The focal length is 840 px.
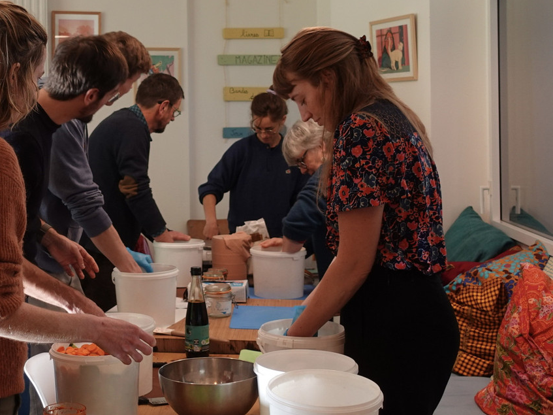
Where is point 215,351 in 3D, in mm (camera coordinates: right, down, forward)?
(-175, 409, 2383)

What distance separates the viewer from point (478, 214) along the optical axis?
4.37 m

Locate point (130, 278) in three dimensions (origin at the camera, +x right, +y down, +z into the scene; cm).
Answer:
(-42, 20, 236)

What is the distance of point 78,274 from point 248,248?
91 cm

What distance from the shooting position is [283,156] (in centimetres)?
423

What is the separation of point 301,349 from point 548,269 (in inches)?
72.1

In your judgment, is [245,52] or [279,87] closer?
[279,87]

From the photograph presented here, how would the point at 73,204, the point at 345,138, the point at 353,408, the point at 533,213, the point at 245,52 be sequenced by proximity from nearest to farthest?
the point at 353,408 → the point at 345,138 → the point at 73,204 → the point at 533,213 → the point at 245,52

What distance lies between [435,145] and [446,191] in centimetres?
25

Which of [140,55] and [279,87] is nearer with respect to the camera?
[279,87]

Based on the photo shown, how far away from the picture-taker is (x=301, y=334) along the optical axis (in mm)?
1843

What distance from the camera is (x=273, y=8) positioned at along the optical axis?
230 inches

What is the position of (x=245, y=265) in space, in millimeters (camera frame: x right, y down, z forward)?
(-116, 213, 3132)

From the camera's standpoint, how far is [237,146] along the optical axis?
4341mm

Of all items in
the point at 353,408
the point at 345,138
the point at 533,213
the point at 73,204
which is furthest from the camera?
the point at 533,213

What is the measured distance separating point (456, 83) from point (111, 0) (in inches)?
95.5

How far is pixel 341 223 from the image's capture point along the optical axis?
72.8 inches

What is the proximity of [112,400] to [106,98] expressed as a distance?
932mm

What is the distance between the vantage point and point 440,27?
425cm

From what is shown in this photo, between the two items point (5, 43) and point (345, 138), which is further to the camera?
point (345, 138)

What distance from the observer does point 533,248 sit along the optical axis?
3467mm

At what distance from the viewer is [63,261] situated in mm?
2244

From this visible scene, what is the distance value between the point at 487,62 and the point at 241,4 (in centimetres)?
207
